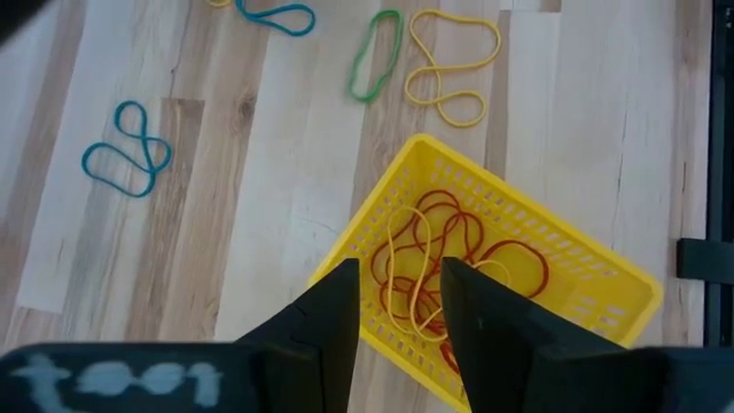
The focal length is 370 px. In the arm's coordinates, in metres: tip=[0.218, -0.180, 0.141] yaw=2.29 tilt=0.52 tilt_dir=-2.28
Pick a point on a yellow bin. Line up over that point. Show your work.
Yellow bin: pixel (602, 294)
Where the gripper would land: (403, 274)
Error right in the picture ≈ 0.117 m
Error up in the picture ≈ -0.012 m
Picture right, in the arm's axes = (cos(yaw), sin(yaw)) = (cos(2.29), sin(2.29)) = (-0.659, 0.752)
Picture up, in the arm's axes = (-sin(yaw), cos(yaw)) = (-0.752, -0.659)
Move = error right × picture right + error up × picture up = 0.117 × (-0.659, 0.752) + (-0.012) × (-0.752, -0.659) = (-0.068, 0.096) m
New position = tip + move = (0.218, -0.180) + (-0.068, 0.096) = (0.150, -0.084) m
Distance to move = √((-0.068)² + 0.096²) = 0.118 m
Lined up before moving (within 0.02 m)? 0.118 ≥ 0.02, so no
